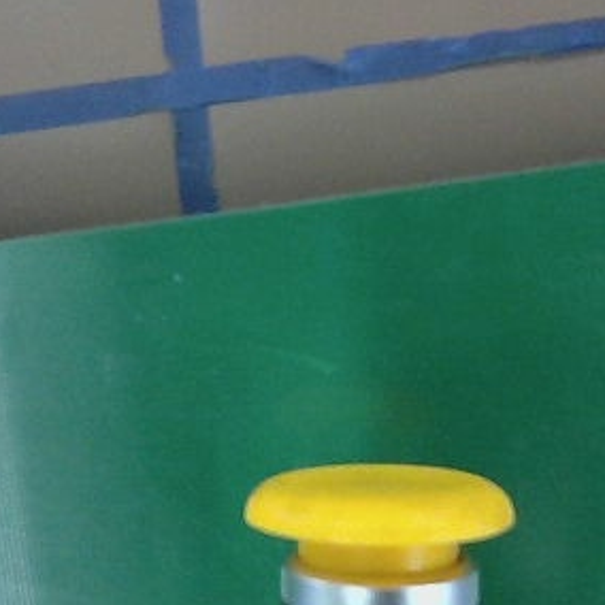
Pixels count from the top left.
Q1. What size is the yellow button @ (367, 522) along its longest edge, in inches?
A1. The estimate for the length of the yellow button @ (367, 522) is 1.6 inches.

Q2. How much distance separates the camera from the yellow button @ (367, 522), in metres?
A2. The yellow button @ (367, 522) has a depth from the camera of 0.143 metres.

